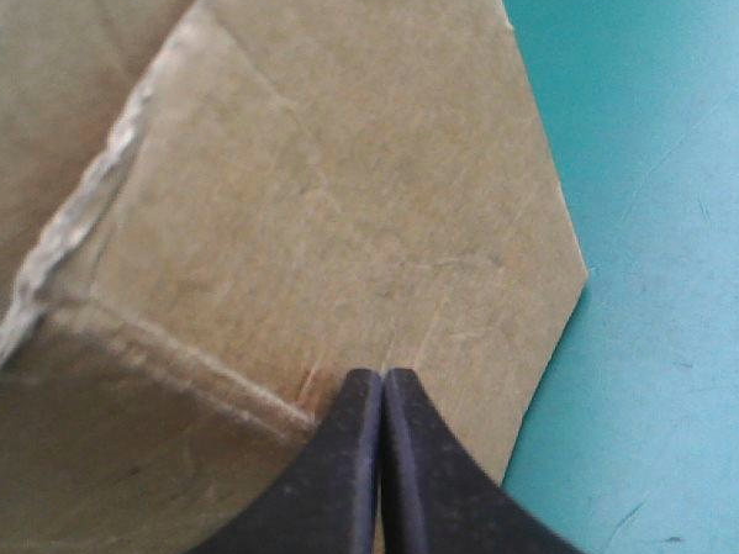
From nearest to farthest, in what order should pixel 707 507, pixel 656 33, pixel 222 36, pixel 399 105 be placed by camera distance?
1. pixel 222 36
2. pixel 399 105
3. pixel 707 507
4. pixel 656 33

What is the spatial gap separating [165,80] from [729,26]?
0.927 ft

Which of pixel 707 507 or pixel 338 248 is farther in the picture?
pixel 707 507

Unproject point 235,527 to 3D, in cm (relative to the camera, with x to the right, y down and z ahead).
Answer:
(-1.5, 2.8, 6.9)

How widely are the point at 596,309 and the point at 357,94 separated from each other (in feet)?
0.505

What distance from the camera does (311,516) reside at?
0.235 feet

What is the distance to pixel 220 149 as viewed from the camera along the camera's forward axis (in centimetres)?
9.0

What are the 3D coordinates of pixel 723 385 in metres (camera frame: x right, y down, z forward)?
(0.114, 0.035, 0.198)

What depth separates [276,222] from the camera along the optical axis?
3.97 inches

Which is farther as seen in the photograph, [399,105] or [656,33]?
[656,33]

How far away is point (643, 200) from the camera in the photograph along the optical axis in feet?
0.796

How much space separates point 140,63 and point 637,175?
218 millimetres

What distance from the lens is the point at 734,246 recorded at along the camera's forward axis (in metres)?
0.220

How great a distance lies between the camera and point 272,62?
0.093 meters

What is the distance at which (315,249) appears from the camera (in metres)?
0.109

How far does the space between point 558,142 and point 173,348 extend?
0.227 m

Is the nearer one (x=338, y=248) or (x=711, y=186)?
(x=338, y=248)

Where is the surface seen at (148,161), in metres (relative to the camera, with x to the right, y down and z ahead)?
(-0.030, -0.016, 0.082)

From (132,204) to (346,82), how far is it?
0.043 meters

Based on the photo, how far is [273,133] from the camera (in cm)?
9.6

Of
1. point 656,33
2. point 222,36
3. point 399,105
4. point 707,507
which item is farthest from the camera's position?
point 656,33

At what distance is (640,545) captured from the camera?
18.8 cm

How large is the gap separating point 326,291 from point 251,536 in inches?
2.09
